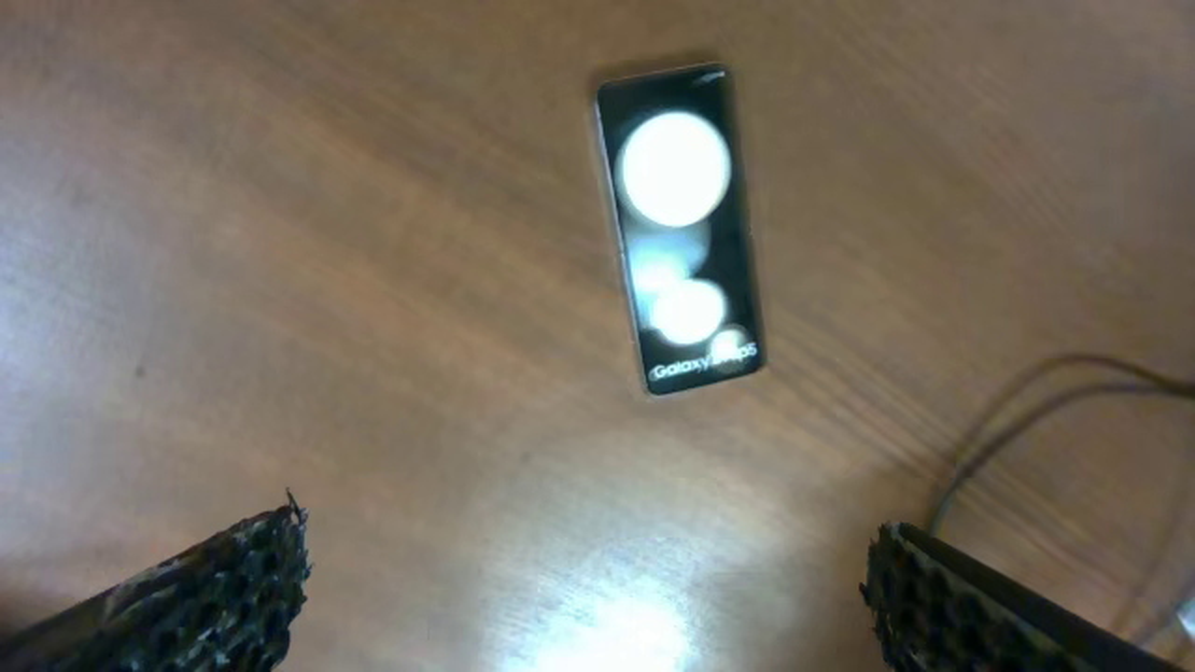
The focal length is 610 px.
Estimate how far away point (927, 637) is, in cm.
8.4
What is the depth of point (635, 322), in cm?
33.1
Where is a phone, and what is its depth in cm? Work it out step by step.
Location: (665, 114)
Endpoints: (659, 73), (710, 383)
Apparent size = sqrt((710 - 659)**2 + (383 - 73)**2) = 314 px
True size ~ 16.8 cm
Depth = focal length * true size / apparent size = 610 * 16.8 / 314 = 32.6 cm
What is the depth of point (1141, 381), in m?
0.404
